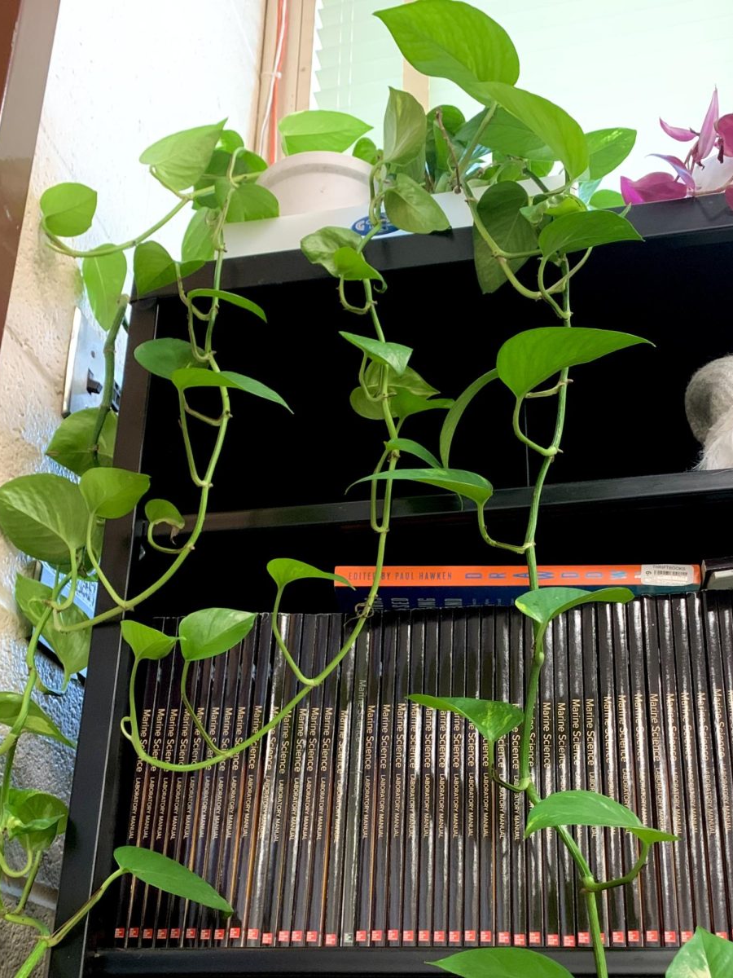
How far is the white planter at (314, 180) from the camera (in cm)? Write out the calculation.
Edge pixels: (258, 181), (370, 168)
Actual span ~ 10.9 cm
Apparent span = sqrt((370 - 258)**2 + (181 - 168)**2) = 113 px
Focal length ~ 950 px
Depth = focal length * actual span / apparent span = 950 * 10.9 / 113 = 91.6 cm
